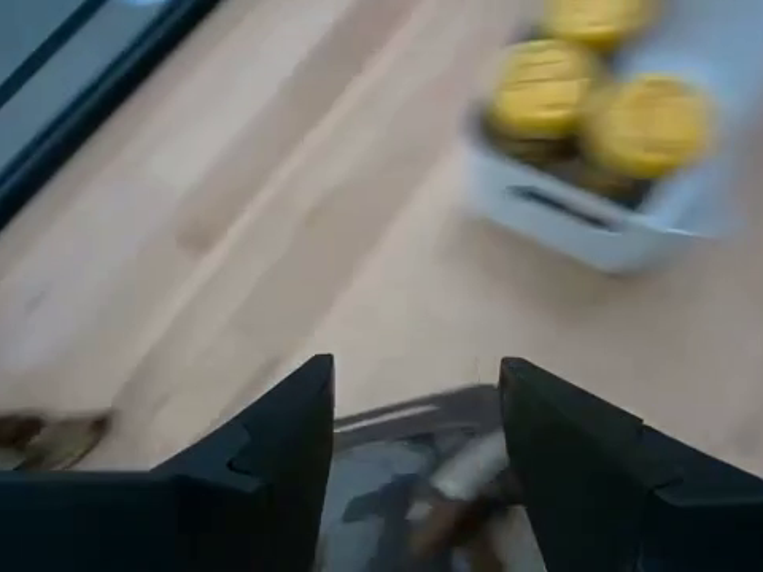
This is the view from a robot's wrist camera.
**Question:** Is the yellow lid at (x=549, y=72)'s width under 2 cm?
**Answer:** No

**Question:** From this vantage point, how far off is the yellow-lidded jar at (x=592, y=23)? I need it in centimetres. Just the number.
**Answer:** 25.0

